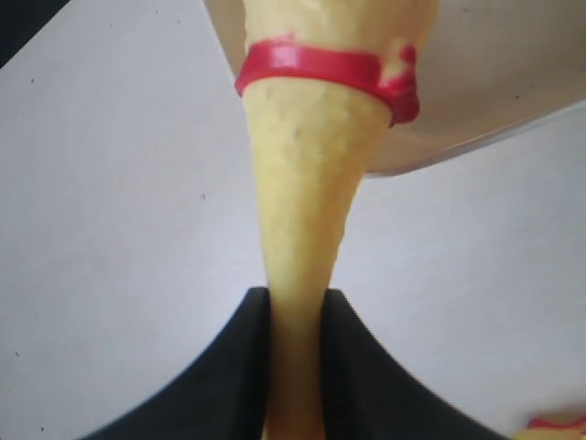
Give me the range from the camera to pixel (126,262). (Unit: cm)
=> 40.1 cm
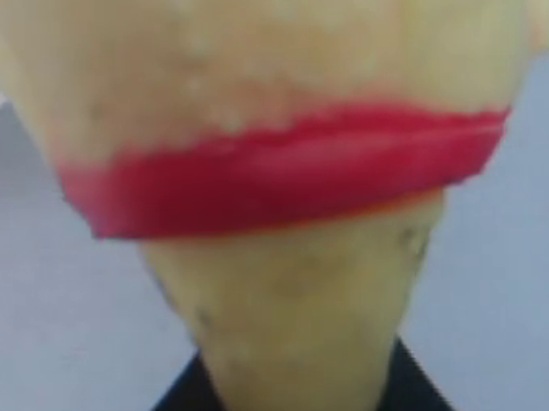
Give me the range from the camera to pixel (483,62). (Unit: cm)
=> 8.1 cm
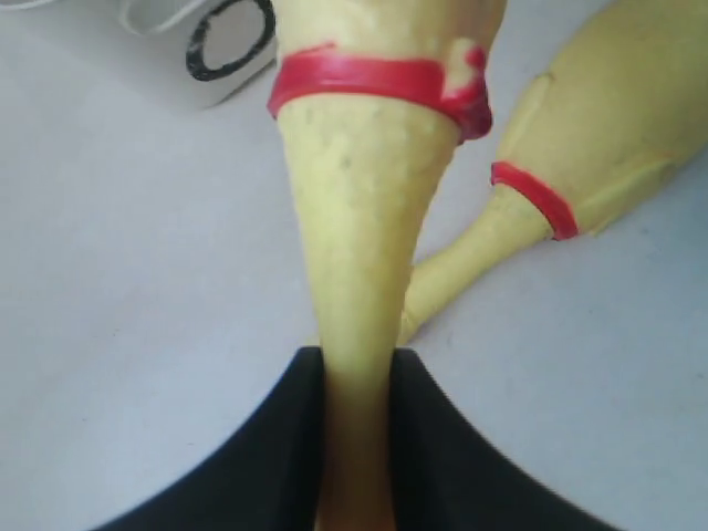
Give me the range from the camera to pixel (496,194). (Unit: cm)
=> 27.7 cm
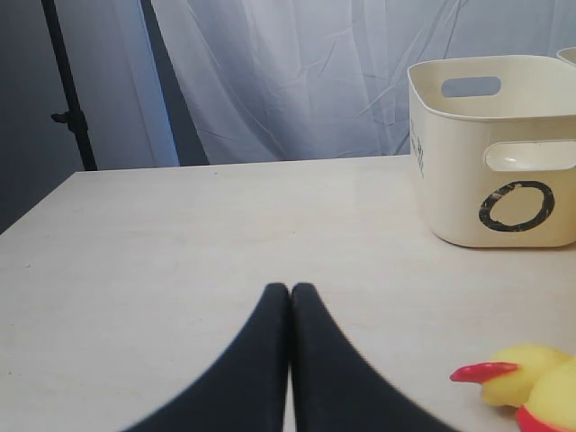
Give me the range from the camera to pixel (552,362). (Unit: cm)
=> 26.3 cm
